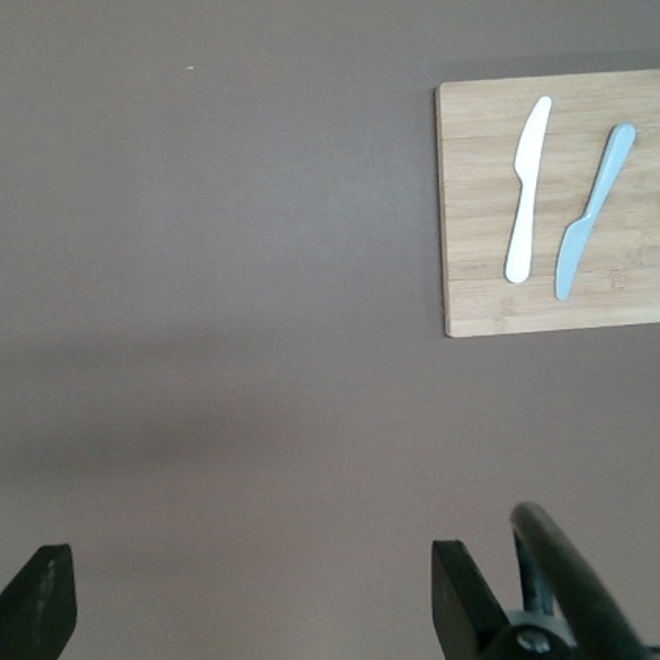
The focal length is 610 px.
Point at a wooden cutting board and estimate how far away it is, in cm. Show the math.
Position in the image: (641, 271)
Opposite edges: (608, 72), (623, 323)
Apparent span = √((623 - 608)² + (323 - 72)²) = 251 px
Actual span ≈ 23.7 cm
Distance from the camera = focal length · actual span / apparent span = 610 · 23.7 / 251 = 57.6 cm
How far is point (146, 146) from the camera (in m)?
0.57
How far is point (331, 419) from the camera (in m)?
0.60
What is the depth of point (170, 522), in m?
0.61
